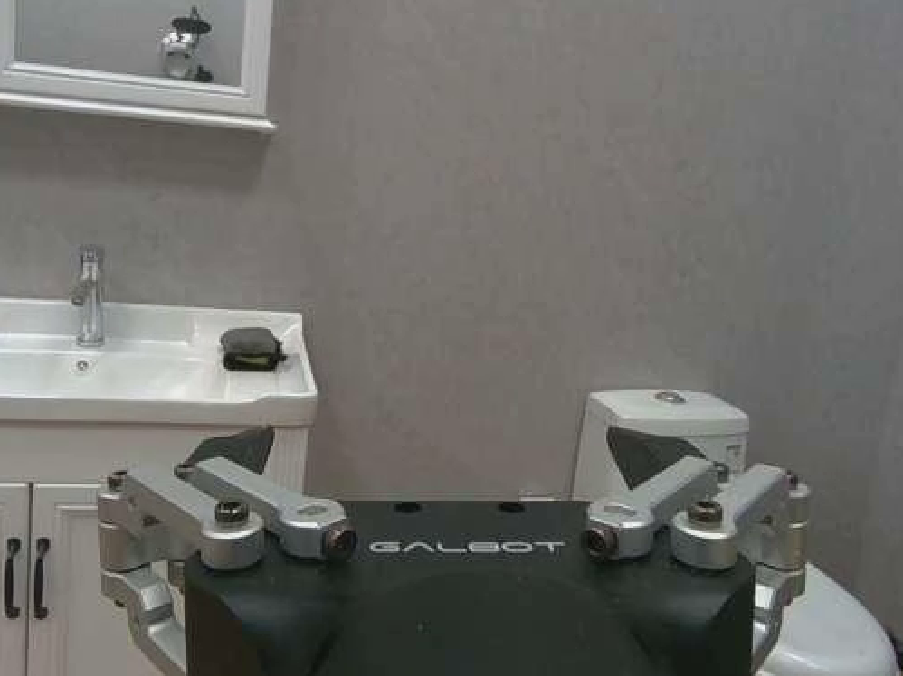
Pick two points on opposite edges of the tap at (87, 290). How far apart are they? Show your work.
Real size ≈ 19.2 cm
Opposite edges: (87, 244), (87, 346)
Size in pixels = 346 - 244 = 102 px
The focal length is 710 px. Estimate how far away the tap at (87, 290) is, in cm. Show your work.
Depth = focal length · real size / size in pixels = 710 · 19.2 / 102 = 133.6 cm
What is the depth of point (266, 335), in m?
1.327
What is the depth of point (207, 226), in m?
1.398
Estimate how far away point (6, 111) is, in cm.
128.8
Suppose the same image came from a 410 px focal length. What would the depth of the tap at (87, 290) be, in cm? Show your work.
Depth = focal length · real size / size in pixels = 410 · 19.2 / 102 = 77.2 cm
